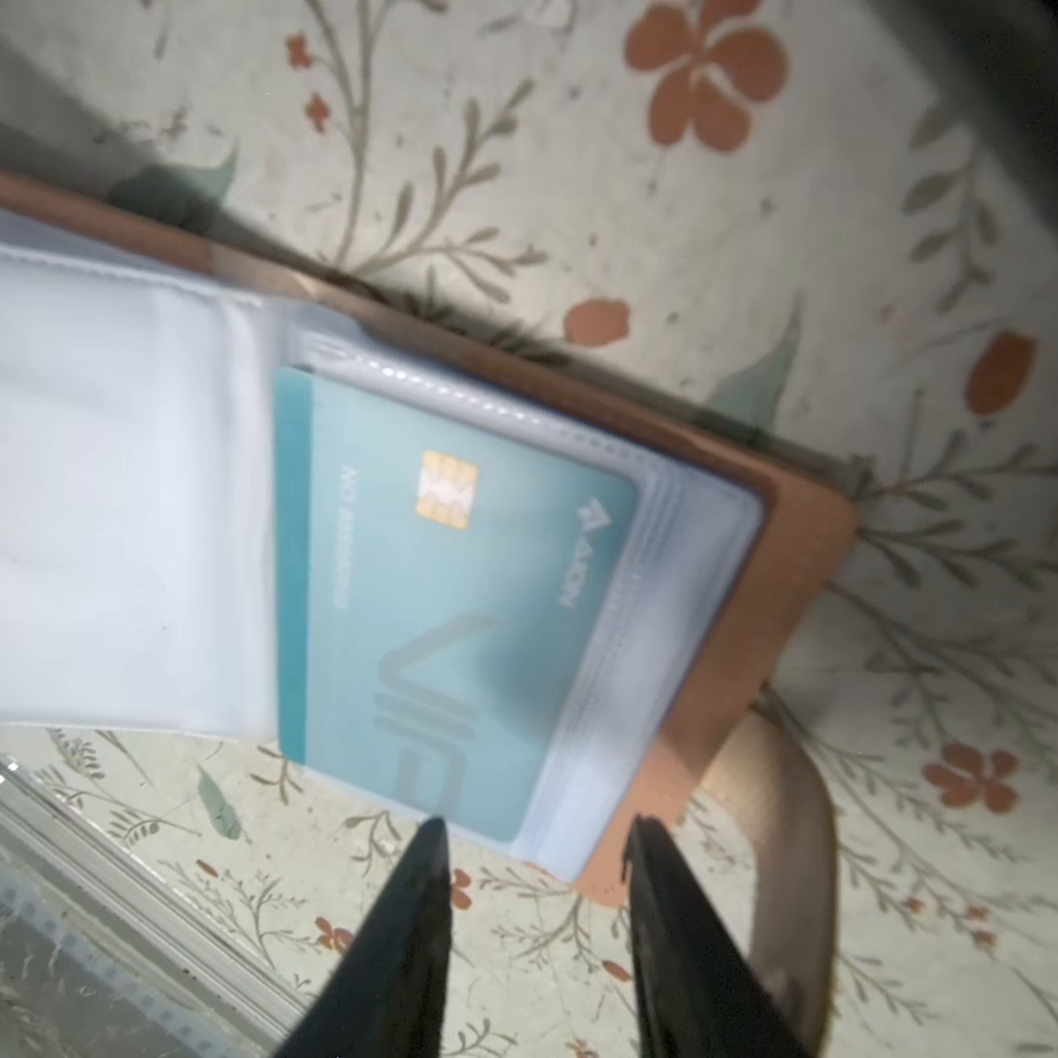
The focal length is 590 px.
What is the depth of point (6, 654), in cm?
11.8
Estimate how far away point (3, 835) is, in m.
0.24
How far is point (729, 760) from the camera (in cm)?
10.3
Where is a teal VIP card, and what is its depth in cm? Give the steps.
Position in the image: (453, 553)
Edges: (278, 561), (580, 665)
Size in pixels = √((580 - 278)² + (665 - 561)²) = 319 px
Physical size ≈ 5.4 cm
Depth = focal length × physical size / size in pixels = 590 × 5.4 / 319 = 10.0 cm
